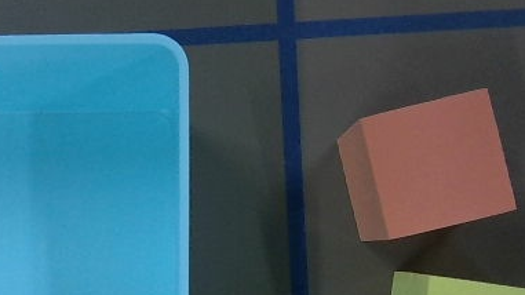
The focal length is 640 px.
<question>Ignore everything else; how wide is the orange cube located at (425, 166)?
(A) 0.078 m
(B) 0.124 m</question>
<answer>A</answer>
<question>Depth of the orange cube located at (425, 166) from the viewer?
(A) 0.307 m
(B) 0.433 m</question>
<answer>A</answer>
